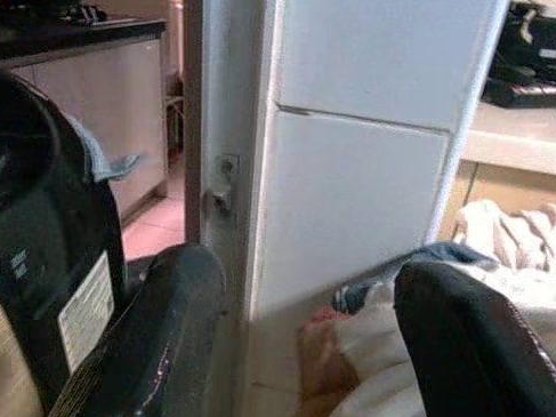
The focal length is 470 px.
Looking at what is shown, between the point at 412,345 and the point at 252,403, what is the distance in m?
0.413

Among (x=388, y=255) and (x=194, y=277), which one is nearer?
(x=194, y=277)

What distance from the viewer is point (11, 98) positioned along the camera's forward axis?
0.847 ft

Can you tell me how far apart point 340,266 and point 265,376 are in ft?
0.503

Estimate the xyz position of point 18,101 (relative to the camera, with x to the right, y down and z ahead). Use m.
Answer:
(-0.146, -0.060, 0.258)

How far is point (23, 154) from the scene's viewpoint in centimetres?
24.4

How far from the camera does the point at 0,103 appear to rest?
257 mm

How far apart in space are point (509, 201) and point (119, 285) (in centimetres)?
47.2

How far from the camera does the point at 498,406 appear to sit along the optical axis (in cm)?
6.1

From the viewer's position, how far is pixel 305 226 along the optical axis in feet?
1.198

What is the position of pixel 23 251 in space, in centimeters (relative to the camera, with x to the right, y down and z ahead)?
(-11.7, 2.0, 20.7)

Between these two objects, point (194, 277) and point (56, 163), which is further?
point (56, 163)

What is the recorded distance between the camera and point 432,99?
0.304 m

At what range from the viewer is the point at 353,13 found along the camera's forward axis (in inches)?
11.46

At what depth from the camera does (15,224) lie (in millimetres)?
203

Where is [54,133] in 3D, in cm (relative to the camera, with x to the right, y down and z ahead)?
(-12.3, -4.1, 25.2)

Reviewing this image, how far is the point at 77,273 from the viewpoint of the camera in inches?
10.05

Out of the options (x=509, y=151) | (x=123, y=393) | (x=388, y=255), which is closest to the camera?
(x=123, y=393)

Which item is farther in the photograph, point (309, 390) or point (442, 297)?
point (309, 390)

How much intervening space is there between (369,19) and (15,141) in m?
0.219

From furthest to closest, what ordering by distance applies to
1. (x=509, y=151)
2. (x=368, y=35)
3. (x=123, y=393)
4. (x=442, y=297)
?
(x=509, y=151)
(x=368, y=35)
(x=442, y=297)
(x=123, y=393)

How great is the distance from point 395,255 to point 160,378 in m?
0.317

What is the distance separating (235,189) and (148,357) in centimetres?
29.4
